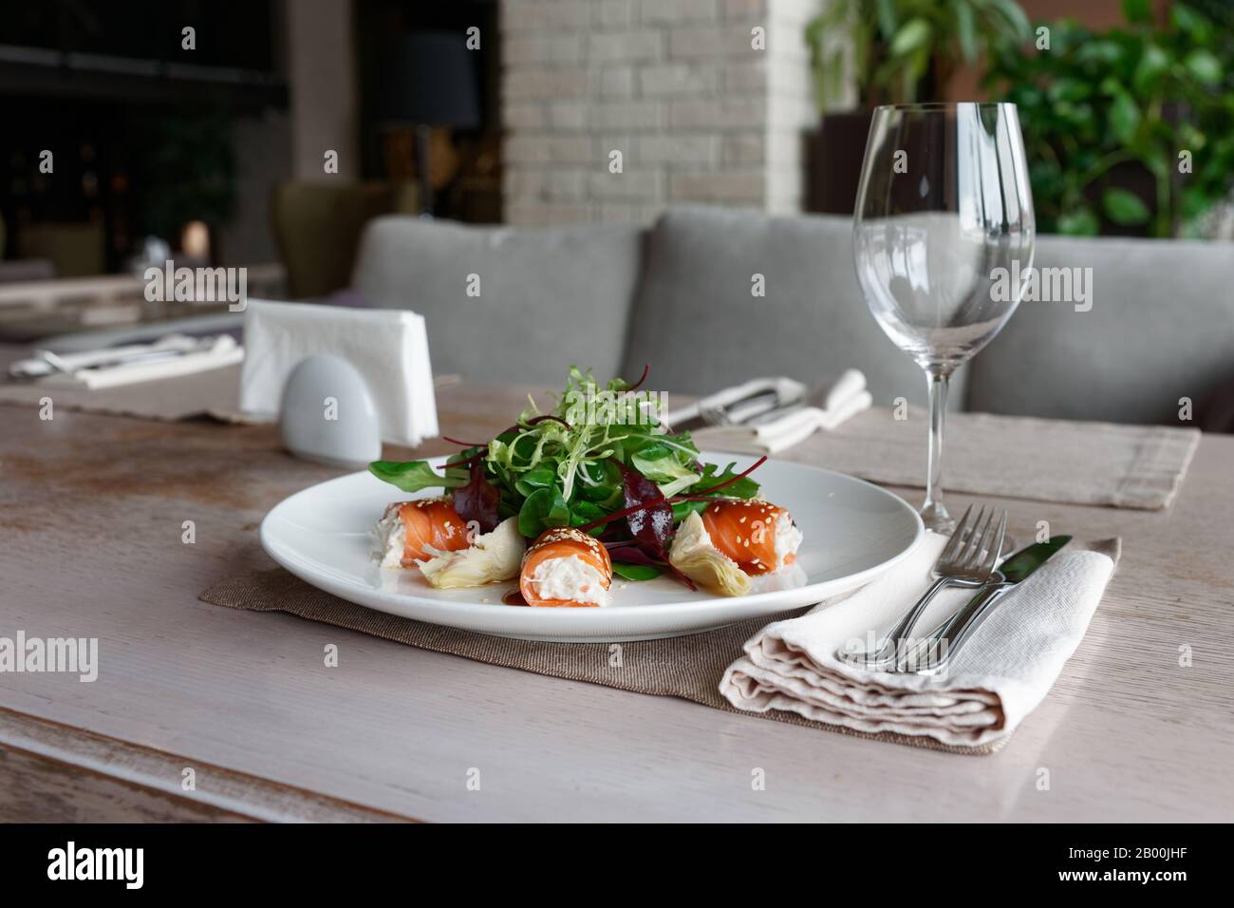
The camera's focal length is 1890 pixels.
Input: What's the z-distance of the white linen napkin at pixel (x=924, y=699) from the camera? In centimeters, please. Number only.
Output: 75.0
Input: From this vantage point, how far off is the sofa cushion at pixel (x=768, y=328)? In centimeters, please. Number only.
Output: 224.6
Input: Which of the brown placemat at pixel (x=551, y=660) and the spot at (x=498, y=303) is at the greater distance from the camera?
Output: spot at (x=498, y=303)
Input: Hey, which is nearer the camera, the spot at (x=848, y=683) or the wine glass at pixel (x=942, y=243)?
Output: spot at (x=848, y=683)
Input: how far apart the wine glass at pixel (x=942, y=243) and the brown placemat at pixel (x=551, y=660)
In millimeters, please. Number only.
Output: 287
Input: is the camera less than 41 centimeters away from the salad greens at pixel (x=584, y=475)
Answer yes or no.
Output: no
